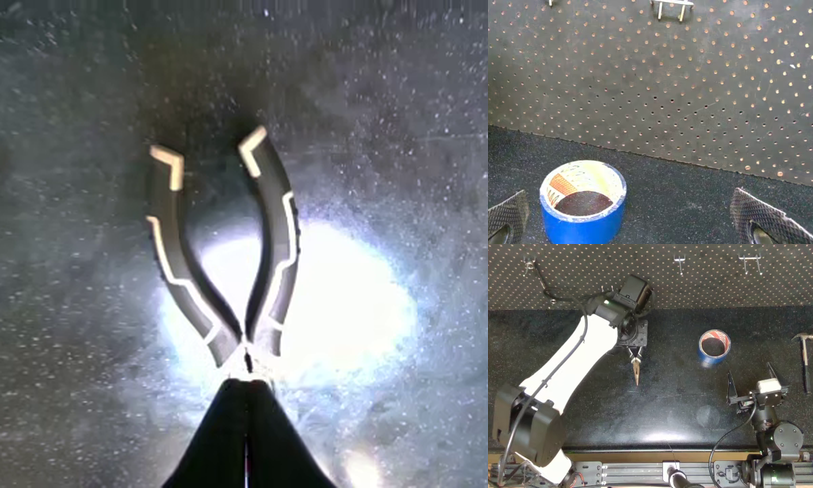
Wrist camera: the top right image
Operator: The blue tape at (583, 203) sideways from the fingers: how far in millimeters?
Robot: 62 mm left
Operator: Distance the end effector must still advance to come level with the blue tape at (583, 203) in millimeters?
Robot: 123 mm
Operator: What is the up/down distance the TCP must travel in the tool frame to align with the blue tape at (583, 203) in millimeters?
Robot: 144 mm down
